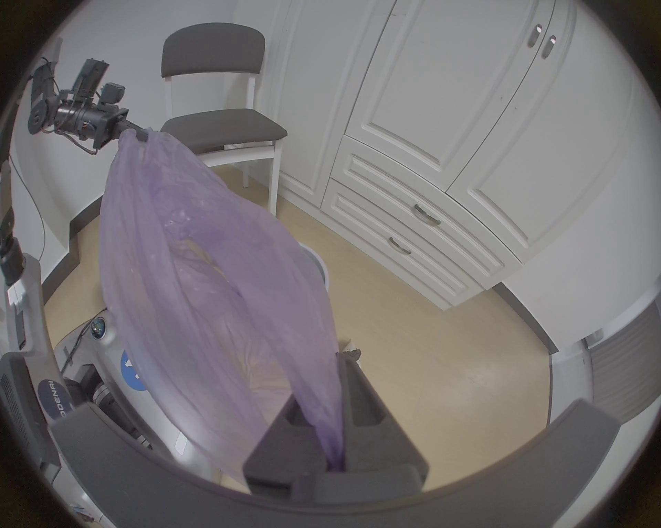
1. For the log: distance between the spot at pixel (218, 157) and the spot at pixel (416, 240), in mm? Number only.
723
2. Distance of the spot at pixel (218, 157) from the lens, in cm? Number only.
39.8
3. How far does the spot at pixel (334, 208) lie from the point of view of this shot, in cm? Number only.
78.5
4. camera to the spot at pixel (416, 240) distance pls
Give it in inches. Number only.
25.7
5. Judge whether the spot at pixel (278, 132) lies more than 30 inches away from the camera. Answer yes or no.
no
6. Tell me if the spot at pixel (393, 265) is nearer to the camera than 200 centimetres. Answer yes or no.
yes
